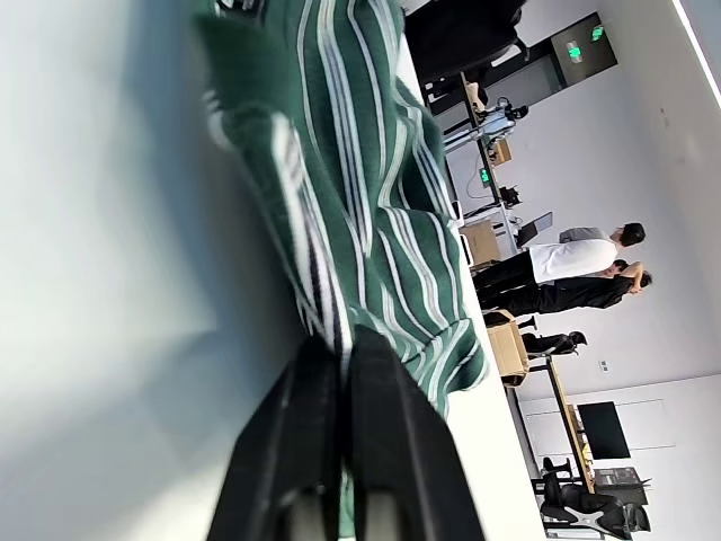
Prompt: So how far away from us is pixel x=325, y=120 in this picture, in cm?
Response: It's 12.8 centimetres away.

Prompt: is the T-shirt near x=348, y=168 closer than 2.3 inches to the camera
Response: no

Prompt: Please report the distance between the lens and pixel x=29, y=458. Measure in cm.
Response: Roughly 7.1 centimetres.

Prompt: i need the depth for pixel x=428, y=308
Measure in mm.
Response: Estimated at 173 millimetres.

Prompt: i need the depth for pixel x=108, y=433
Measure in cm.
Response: I'd estimate 8.1 centimetres.

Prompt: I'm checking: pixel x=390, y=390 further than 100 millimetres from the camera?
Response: no

